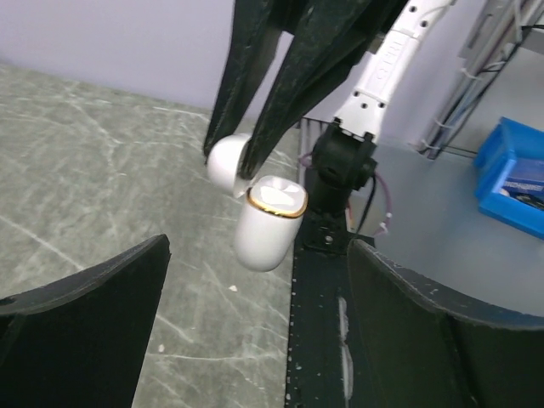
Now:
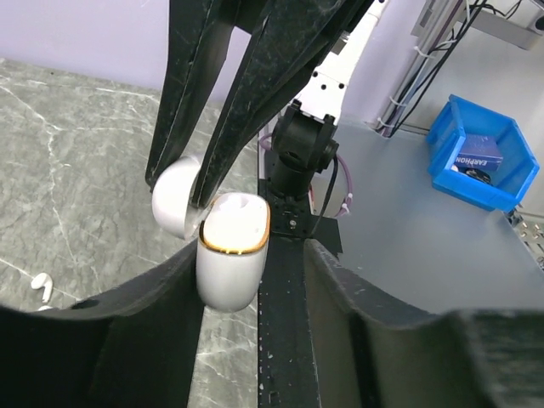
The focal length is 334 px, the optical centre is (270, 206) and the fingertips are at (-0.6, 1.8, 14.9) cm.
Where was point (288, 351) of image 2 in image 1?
[317, 364]
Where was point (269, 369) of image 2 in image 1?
[296, 380]
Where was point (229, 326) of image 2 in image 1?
[260, 334]
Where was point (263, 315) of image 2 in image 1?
[294, 327]
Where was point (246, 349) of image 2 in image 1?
[275, 358]
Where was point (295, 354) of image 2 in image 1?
[323, 368]
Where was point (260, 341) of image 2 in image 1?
[290, 351]
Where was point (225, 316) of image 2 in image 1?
[257, 324]
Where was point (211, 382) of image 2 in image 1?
[239, 387]
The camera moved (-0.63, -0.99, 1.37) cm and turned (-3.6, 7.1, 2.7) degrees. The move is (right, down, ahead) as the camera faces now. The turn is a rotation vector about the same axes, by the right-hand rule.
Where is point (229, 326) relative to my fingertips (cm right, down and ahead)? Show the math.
Same point in image 1: (260, 334)
Lens distortion: small
Without the rotation = (260, 334) rotated by (3.6, -7.1, -2.7) degrees = (224, 313)
Shift in y = 313 - 326 = -13 px
Pixels from centre = 313 - 206 = 107 px
Depth = (focal length * move down - pixels from centre * move ahead) / shift = (334 * (-0.99) - 107 * 1.37) / (-13) = (-330.66 - 146.59) / (-13) = -477.25 / (-13) = 36.7 cm
Right of the camera ≈ -4.6 cm
Down from the camera ≈ 13.4 cm
Offset = (right, down, depth) - fingertips = (-4.6, 13.4, 36.7) - (-0.6, 1.8, 14.9) = (-4.0, 11.6, 21.8) cm
Between the fingers? no
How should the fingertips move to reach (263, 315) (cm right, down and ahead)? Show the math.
Same point in image 1: (294, 327)
Lens distortion: small
Without the rotation = (294, 327) rotated by (3.6, -7.1, -2.7) degrees = (258, 303)
Shift in y = 303 - 315 = -12 px
Pixels from centre = 303 - 206 = 97 px
Depth = (focal length * move down - pixels from centre * move ahead) / shift = (334 * (-0.99) - 97 * 1.37) / (-12) = (-330.66 - 132.89) / (-12) = -463.55 / (-12) = 38.6 cm
Right of the camera ≈ -0.9 cm
Down from the camera ≈ 12.8 cm
Offset = (right, down, depth) - fingertips = (-0.9, 12.8, 38.6) - (-0.6, 1.8, 14.9) = (-0.3, 11.0, 23.7) cm
Between the fingers? no
